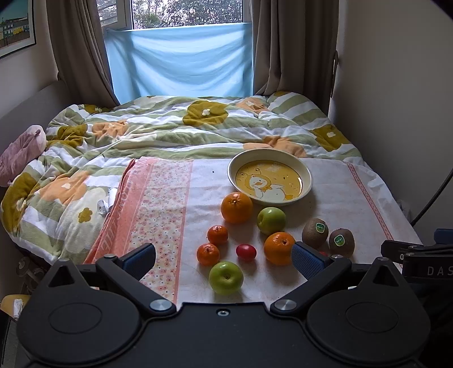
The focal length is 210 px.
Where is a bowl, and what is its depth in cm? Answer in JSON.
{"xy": [244, 157], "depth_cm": 52.8}
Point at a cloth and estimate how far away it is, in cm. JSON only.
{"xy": [294, 35], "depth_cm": 100.5}
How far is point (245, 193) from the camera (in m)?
0.42
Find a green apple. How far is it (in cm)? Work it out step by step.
Location: (225, 275)
Edges: (209, 283), (242, 271)
Apparent size = sqrt((242 - 209)^2 + (283 - 271)^2) = 35 px
Real size ≈ 5.0 cm
Distance = focal length * real size / apparent size = 210 * 5.0 / 35 = 30.0 cm
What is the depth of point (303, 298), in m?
0.06
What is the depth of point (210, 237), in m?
0.37
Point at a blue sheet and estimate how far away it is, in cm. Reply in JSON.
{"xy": [194, 60], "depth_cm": 136.9}
